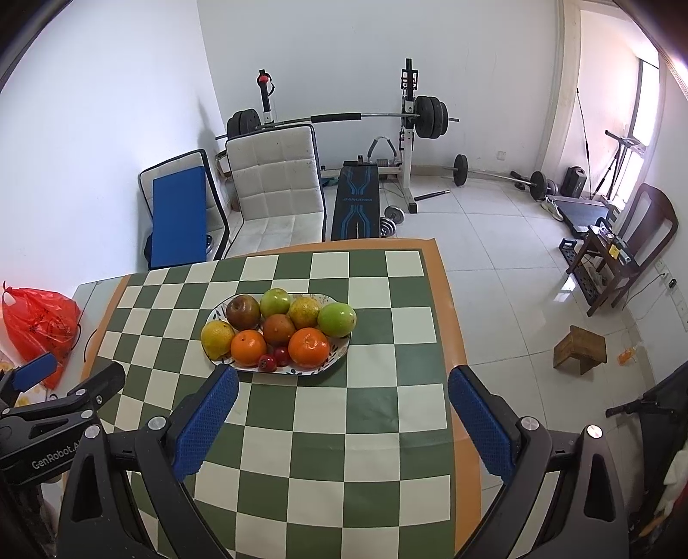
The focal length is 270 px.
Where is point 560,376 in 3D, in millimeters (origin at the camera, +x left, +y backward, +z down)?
(-1133, -977, 438)

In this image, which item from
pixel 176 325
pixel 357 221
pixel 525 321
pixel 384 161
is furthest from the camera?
pixel 384 161

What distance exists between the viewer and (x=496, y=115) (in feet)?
5.298

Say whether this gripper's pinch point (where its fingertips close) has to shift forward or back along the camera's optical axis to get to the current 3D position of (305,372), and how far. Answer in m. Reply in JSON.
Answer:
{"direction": "forward", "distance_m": 0.262}

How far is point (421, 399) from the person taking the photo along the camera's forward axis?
0.372m

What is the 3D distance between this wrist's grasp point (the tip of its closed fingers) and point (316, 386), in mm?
295

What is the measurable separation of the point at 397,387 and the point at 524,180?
256.5 cm

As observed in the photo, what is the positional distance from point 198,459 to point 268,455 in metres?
0.327

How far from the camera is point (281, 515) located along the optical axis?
10.64 inches

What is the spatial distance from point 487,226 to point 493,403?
1.967m

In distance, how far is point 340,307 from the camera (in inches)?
15.85

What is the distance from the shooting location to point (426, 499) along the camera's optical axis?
274 millimetres

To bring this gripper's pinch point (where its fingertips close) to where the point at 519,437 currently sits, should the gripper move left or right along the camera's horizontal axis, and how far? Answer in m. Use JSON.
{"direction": "right", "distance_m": 0.056}

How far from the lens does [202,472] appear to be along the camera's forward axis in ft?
1.005

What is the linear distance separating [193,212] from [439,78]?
1.960m

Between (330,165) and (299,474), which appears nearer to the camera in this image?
(299,474)

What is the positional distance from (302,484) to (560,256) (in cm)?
213.1

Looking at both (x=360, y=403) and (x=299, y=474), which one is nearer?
(x=299, y=474)

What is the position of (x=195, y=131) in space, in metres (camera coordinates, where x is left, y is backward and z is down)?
(1.015, -1.377, -1.108)

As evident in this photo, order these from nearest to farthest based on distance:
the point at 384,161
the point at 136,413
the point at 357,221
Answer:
the point at 136,413 < the point at 357,221 < the point at 384,161

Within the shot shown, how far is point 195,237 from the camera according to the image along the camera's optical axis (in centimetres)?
99.3

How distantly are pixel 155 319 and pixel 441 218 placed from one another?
1810mm

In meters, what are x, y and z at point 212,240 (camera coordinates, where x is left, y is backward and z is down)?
(0.605, -1.113, -0.240)

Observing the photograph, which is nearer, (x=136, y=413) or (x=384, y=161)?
(x=136, y=413)

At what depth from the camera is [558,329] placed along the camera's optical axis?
1140 mm

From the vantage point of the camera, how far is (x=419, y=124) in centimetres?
147.3

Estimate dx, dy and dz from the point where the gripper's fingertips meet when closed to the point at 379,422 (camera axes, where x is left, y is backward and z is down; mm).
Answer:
(-53, -227, 157)
